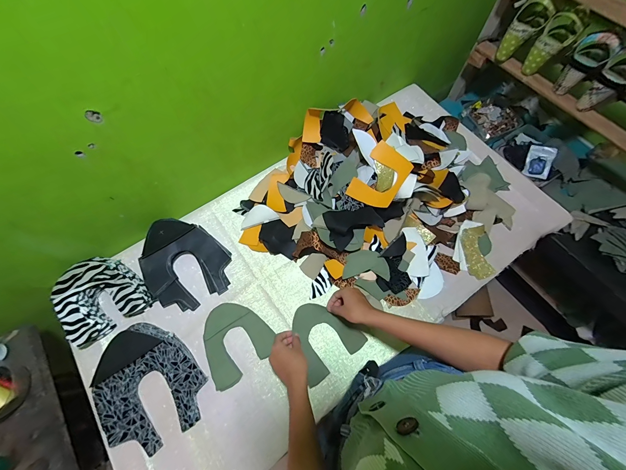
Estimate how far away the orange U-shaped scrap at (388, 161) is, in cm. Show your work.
Endpoints: (398, 152), (363, 203)
Physical size ≈ 15.1 cm
Apparent size = √((398 − 363)² + (203 − 152)²) = 62 px
Focal length ≈ 270 px
Distance = focal length × physical size ÷ apparent size = 270 × 15.1 ÷ 62 = 65.8 cm
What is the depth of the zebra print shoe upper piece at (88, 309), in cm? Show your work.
Endpoints: (60, 326), (139, 276)
Physical size ≈ 21.5 cm
Apparent size = √((139 − 60)² + (326 − 276)²) = 93 px
Distance = focal length × physical size ÷ apparent size = 270 × 21.5 ÷ 93 = 62.4 cm
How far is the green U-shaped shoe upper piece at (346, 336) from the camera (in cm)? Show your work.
Endpoints: (309, 386), (367, 337)
Physical size ≈ 17.3 cm
Apparent size = √((367 − 309)² + (386 − 337)²) = 76 px
Distance = focal length × physical size ÷ apparent size = 270 × 17.3 ÷ 76 = 61.5 cm
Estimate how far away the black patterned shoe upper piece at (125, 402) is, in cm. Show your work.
Endpoints: (149, 324), (149, 456)
Physical size ≈ 27.7 cm
Apparent size = 456 − 324 = 132 px
Distance = focal length × physical size ÷ apparent size = 270 × 27.7 ÷ 132 = 56.7 cm
